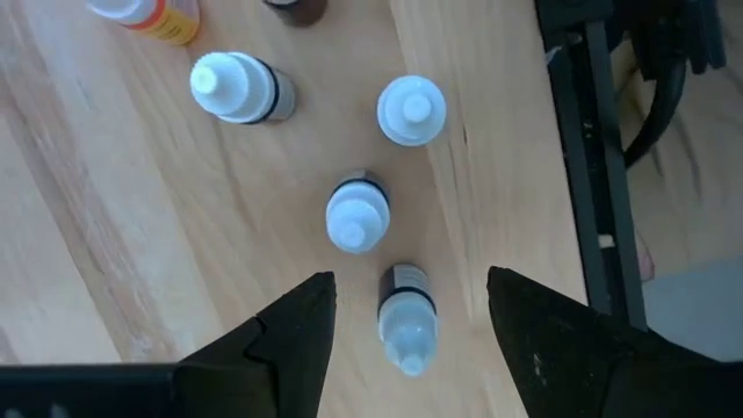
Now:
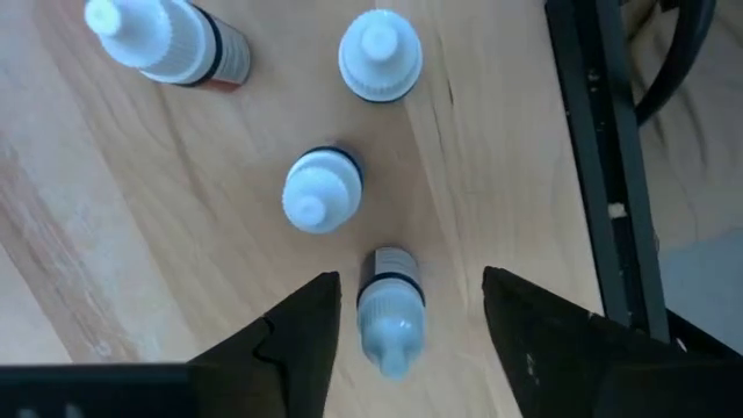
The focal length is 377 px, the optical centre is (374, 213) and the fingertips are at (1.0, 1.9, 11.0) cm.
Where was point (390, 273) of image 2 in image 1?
[408, 288]
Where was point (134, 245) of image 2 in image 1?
[181, 252]
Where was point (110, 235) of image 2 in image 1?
[161, 242]
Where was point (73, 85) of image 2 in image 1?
[143, 114]
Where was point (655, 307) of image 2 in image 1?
[638, 325]
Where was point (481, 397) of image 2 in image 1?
[480, 400]
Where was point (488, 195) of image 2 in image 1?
[493, 223]
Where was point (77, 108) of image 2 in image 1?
[141, 131]
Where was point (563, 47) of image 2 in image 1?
[563, 103]
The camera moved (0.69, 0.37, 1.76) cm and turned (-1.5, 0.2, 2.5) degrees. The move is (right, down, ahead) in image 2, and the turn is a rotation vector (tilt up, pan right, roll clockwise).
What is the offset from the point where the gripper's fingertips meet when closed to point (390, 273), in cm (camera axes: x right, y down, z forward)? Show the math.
Match in image 1: (408, 288)
Lens distortion: small
Without the rotation = (408, 288) rotated by (1.5, -0.2, -2.5) degrees = (410, 276)
Parallax in x = 410 − 390 = 20 px
Pixels from centre = 410 − 374 = 36 px
Depth = (focal length × move right − pixels from centre × move ahead) / parallax = (377 × 0.69 − 36 × 1.76) / 20 = (260.13 − 63.36) / 20 = 196.77 / 20 = 9.8 cm
Right of the camera = (x − centre x) × depth / focal length = (390 − 374) × 9.8 / 377 = 0.4 cm
Down from the camera = (y − centre y) × depth / focal length = (273 − 213) × 9.8 / 377 = 1.6 cm
Offset = (right, down, depth) − fingertips = (0.4, 1.6, 9.8) − (1.0, 1.9, 11.0) = (-0.6, -0.3, -1.2) cm
If I closed now, would that point be between the fingertips? yes
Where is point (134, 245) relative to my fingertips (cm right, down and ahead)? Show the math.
Match in image 1: (181, 252)
Lens distortion: small
Without the rotation = (181, 252) rotated by (1.5, -0.2, -2.5) degrees = (182, 251)
Parallax in x = 182 − 134 = 48 px
Pixels from centre = 182 − 374 = -192 px
Depth = (focal length × move right − pixels from centre × move ahead) / parallax = (377 × 0.69 − (-192) × 1.76) / 48 = (260.13 − (-337.92)) / 48 = 598.05 / 48 = 12.5 cm
Right of the camera = (x − centre x) × depth / focal length = (134 − 374) × 12.5 / 377 = -8.0 cm
Down from the camera = (y − centre y) × depth / focal length = (245 − 213) × 12.5 / 377 = 1.1 cm
Offset = (right, down, depth) − fingertips = (-8.0, 1.1, 12.5) − (1.0, 1.9, 11.0) = (-9.0, -0.8, 1.5) cm
If I closed now, would that point be between the fingertips? no
